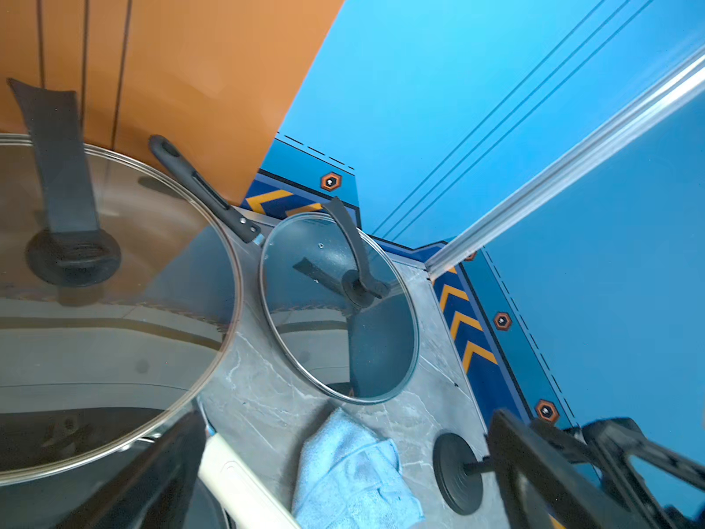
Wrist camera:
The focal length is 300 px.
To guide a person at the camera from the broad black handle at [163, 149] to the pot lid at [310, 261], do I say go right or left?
right
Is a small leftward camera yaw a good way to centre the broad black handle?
yes
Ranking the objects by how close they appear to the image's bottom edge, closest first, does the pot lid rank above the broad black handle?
yes
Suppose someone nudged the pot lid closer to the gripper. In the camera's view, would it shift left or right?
right
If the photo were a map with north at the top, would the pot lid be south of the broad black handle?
yes
